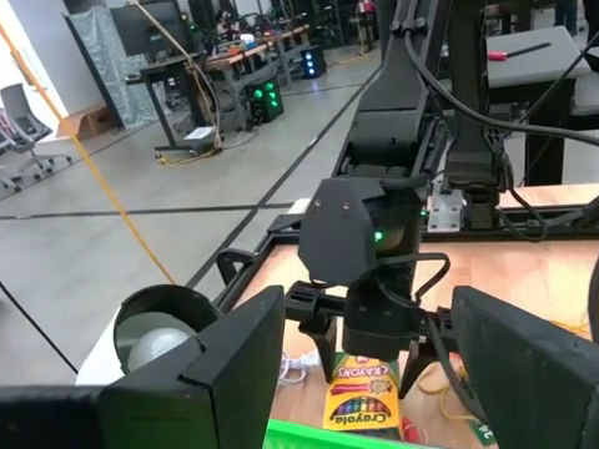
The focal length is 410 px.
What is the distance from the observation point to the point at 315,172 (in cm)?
329.3

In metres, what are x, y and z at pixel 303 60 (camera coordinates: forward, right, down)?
(6.069, 0.076, -2.453)

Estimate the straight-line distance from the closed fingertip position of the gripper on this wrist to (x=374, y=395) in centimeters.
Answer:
30.4

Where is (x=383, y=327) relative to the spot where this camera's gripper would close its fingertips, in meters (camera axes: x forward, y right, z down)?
(0.216, 0.050, 0.064)

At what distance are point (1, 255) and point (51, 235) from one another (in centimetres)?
36.5

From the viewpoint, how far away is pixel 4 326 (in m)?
2.44

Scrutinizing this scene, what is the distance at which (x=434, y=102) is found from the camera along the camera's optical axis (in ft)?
1.06

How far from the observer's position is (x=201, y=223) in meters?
2.99

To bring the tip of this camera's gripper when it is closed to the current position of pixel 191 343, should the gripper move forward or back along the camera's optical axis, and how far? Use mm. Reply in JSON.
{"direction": "back", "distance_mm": 35}

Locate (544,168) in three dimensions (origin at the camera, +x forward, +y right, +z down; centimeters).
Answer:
(91.0, 58.1, -13.2)

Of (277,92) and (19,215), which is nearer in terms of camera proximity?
(19,215)

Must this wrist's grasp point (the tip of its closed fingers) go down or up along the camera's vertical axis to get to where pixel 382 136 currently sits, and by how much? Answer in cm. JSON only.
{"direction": "up", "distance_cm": 9.1}

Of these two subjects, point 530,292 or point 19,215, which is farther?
point 19,215

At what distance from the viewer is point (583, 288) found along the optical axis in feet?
1.57

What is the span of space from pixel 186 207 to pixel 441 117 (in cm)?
314.2

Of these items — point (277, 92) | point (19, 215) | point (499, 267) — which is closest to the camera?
point (499, 267)

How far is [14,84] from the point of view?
17.755 ft

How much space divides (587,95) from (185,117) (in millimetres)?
4888

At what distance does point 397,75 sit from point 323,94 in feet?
17.75

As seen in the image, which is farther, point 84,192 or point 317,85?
point 317,85

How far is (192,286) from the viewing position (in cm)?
230.3

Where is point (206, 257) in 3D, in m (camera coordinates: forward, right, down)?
(2.549, -0.567, 0.205)

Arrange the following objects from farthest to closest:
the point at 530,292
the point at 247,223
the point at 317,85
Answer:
the point at 317,85
the point at 247,223
the point at 530,292

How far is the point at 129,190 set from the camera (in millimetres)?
3993

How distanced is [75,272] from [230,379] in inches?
122.83

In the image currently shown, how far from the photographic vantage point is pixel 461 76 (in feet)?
1.61

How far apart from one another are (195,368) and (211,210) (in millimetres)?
3146
